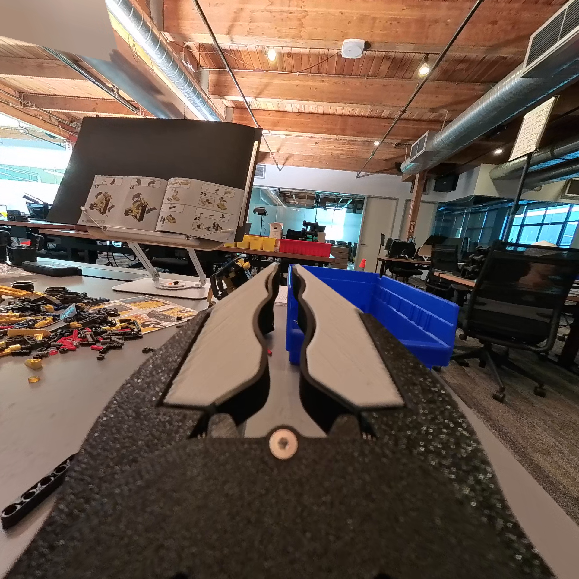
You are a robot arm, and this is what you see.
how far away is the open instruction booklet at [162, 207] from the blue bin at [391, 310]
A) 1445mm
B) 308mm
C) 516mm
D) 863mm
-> C) 516mm
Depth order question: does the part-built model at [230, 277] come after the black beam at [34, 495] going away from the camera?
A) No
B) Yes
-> B) Yes
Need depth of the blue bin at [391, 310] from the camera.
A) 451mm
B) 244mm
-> A) 451mm
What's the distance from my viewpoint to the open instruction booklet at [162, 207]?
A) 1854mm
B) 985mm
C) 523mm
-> C) 523mm
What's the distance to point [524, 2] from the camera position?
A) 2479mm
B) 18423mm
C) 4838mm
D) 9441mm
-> A) 2479mm
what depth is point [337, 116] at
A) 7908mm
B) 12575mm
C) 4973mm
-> C) 4973mm
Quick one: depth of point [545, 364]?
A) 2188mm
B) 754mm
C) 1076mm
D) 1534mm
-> A) 2188mm
